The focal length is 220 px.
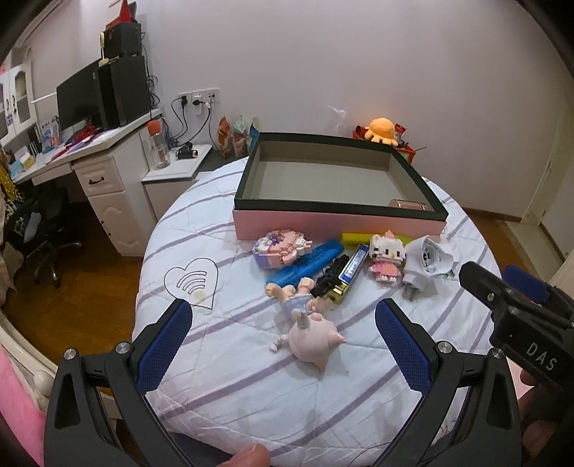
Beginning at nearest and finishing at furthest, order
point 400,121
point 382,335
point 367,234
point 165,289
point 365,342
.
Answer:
point 382,335 → point 365,342 → point 165,289 → point 367,234 → point 400,121

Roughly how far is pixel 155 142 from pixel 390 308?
118.2 cm

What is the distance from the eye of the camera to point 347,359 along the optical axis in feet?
0.55

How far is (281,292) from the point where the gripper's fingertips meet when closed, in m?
0.06

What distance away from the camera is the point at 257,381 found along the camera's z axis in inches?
6.06

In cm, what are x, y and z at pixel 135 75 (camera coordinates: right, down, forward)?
(-75.4, -82.9, 71.6)

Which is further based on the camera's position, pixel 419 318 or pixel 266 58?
pixel 266 58

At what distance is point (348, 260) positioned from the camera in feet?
0.79

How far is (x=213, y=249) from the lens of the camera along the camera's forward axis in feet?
0.85

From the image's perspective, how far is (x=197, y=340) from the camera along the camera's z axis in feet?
0.58

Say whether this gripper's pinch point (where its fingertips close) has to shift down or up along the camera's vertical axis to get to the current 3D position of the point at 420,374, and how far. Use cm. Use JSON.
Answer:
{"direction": "down", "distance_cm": 1.7}

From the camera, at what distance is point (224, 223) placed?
292mm

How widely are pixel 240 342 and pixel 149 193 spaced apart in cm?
111.0

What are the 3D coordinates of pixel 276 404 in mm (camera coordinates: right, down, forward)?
(-4, 134, 140)

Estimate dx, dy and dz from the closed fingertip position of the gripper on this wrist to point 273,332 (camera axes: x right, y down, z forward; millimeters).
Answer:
(-7, 52, 57)

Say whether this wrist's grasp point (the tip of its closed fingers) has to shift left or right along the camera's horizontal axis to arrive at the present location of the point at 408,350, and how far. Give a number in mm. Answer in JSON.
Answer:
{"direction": "right", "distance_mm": 52}

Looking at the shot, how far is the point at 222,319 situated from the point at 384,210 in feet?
0.70

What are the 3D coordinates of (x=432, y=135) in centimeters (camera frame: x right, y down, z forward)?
(100.5, -67.6, 110.6)

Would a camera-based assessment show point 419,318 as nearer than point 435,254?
Yes

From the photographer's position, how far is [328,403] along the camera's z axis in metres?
0.14

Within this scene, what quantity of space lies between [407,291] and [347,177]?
0.25m

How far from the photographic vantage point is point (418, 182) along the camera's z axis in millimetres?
307

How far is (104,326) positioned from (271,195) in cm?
116.6

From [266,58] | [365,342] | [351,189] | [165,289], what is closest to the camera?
[365,342]

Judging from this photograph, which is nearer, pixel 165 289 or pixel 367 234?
pixel 165 289

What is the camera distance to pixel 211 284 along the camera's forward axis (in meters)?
0.22

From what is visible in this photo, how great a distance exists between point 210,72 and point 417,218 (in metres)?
1.23
